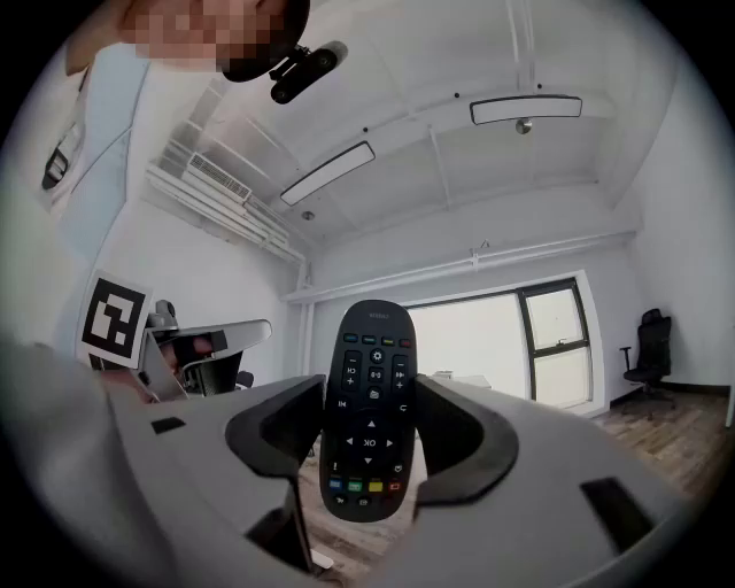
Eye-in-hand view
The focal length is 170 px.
1. The point at [237, 294] to the black remote control @ [370, 408], how far? Report lengths in m. Roughly is fine. Digits only.
3.0
